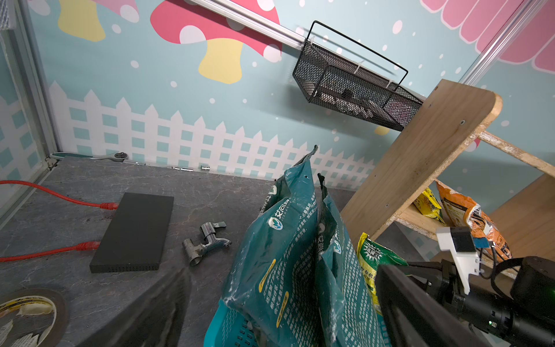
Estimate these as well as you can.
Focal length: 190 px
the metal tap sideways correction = left by 166 mm
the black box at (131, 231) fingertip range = 414 mm
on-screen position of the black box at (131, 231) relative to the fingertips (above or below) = above
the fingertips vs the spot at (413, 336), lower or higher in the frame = higher
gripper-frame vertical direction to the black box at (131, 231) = down
